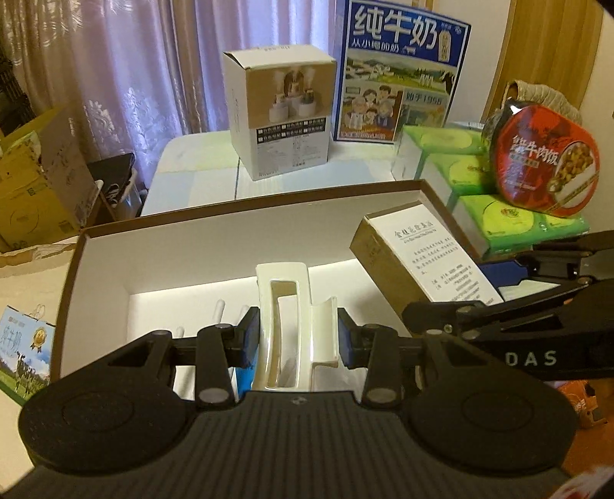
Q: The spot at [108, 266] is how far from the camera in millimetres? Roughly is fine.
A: 246
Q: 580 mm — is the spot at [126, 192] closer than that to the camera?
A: No
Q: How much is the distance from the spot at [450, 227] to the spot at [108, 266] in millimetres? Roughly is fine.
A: 336
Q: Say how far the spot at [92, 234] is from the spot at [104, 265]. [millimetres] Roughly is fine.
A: 39
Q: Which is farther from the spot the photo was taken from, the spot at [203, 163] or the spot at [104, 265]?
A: spot at [203, 163]
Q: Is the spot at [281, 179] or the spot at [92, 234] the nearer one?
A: spot at [92, 234]
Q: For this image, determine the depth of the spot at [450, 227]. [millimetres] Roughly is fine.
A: 237
